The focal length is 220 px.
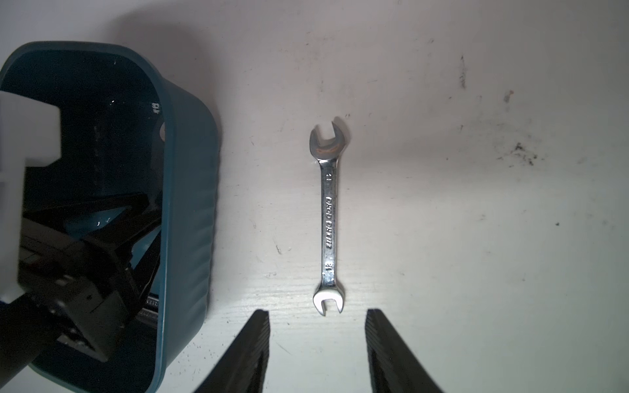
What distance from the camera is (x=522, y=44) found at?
14.7 cm

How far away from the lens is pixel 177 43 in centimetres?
20.1

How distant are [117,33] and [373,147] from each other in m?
0.267

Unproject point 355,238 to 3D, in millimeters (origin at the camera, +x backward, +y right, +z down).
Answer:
(-182, 35, 33)

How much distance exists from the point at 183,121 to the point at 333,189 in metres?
0.115

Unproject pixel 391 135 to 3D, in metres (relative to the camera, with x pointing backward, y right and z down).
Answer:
(-0.169, 0.060, -0.043)

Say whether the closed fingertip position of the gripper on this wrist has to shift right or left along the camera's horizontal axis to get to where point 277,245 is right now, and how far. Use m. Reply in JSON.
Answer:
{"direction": "left", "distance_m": 0.033}

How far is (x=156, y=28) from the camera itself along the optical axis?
0.673 ft

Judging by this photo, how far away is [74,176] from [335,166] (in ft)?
0.816

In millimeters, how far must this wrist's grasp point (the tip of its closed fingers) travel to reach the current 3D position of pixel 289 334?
130

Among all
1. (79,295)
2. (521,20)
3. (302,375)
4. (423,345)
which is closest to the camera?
(79,295)

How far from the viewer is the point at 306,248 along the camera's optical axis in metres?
0.191

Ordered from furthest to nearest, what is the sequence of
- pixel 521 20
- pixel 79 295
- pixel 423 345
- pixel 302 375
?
pixel 302 375 > pixel 423 345 > pixel 521 20 > pixel 79 295

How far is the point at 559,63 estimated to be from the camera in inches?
5.66

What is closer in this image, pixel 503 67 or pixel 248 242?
pixel 503 67

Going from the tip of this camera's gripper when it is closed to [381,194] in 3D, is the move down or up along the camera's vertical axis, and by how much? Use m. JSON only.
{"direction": "up", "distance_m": 0.052}

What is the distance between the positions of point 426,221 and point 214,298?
0.204m

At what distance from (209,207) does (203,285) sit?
0.213 feet

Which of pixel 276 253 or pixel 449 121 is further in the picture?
pixel 276 253

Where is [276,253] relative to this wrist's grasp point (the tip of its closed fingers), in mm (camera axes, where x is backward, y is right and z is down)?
(-103, -34, -1)

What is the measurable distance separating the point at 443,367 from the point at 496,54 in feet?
0.726

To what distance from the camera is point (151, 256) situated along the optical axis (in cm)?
16.5

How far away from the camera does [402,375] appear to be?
0.197 feet

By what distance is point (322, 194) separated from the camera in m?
0.182

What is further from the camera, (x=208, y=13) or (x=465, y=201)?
(x=208, y=13)

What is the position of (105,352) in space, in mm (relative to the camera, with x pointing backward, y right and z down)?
(-132, -125, 88)

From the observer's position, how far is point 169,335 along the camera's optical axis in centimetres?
15.5
